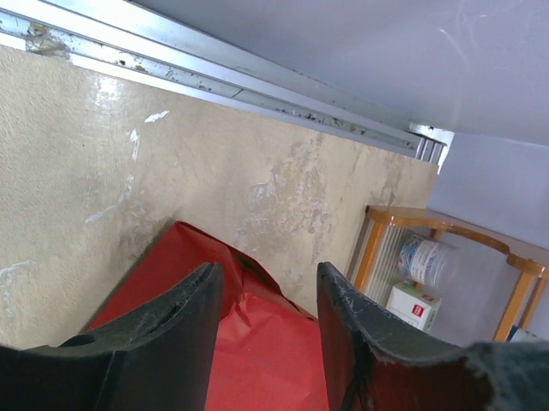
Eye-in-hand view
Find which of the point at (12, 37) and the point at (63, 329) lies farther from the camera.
point at (63, 329)
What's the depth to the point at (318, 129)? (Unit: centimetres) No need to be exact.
34
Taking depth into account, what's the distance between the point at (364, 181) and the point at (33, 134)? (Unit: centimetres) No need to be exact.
29
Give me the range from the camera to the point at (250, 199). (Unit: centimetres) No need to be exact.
28
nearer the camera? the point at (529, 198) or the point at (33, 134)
point at (33, 134)
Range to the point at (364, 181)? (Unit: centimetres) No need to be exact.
38
